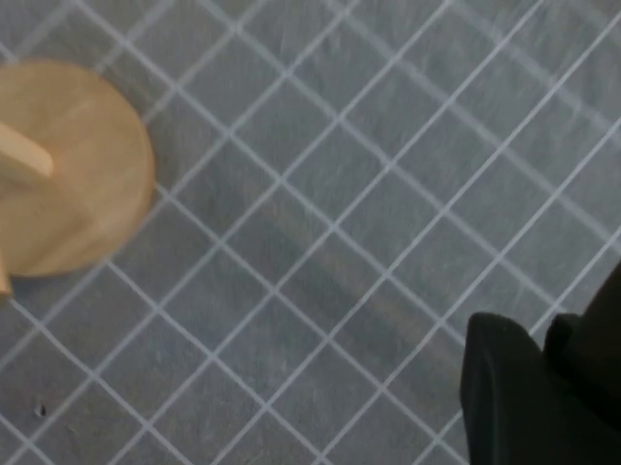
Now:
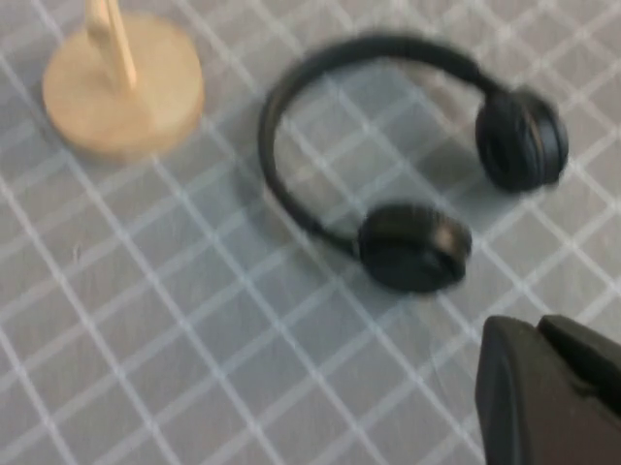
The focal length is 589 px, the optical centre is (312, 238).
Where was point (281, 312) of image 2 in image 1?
[314, 439]
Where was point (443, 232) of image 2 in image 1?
hidden
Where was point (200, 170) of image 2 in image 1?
[169, 260]
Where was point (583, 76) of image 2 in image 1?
out of view
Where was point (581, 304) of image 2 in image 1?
out of view
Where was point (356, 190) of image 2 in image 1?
[374, 259]
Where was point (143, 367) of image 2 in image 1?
out of view
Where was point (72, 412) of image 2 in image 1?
out of view
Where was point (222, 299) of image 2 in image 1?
[239, 433]
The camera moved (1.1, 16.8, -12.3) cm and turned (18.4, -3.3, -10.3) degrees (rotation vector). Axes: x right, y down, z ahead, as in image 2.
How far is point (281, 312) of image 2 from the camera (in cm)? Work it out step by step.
Same point in image 1: (314, 439)
Lens distortion: small
Corrected for the turn = (314, 439) rotated by (-18.4, 3.3, 10.3) degrees = (290, 684)
Parallax in y = 684 − 312 = 372 px
Pixels from centre = 684 − 238 = 446 px
Depth = (focal length × move down − pixels from centre × move ahead) ÷ parallax = (589 × 16.8 − 446 × (-12.3)) ÷ 372 = (9895.2 − (-5485.8)) ÷ 372 = 15381 ÷ 372 = 41.3 cm
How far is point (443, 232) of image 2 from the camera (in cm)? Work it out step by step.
Same point in image 1: hidden, so can't triangulate
Depth ≈ 36.2 cm
